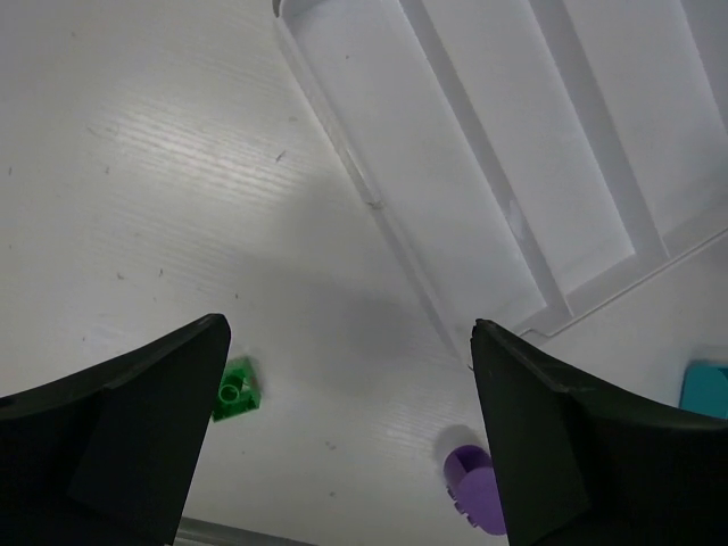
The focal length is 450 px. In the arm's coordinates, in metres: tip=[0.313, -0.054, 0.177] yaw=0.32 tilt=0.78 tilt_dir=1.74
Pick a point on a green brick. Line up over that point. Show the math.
Green brick: pixel (236, 389)
Where the gripper would land: (320, 273)
Error right in the image ≈ -0.057 m
Error up in the image ≈ -0.076 m
Image right, in the arm's axes = (cos(yaw), sin(yaw)) = (cos(0.32), sin(0.32)) = (0.949, 0.315)
Image up, in the arm's axes = (-sin(yaw), cos(yaw)) = (-0.315, 0.949)
Move = error right × image right + error up × image up = -0.057 × (0.949, 0.315) + (-0.076) × (-0.315, 0.949) = (-0.030, -0.090) m
Target = tip + move = (0.313, -0.054) + (-0.030, -0.090) = (0.283, -0.144) m
Length of the move = √((-0.030)² + (-0.090)²) = 0.095 m
Lined up before the move (within 0.02 m)? 0.095 ≥ 0.02, so no
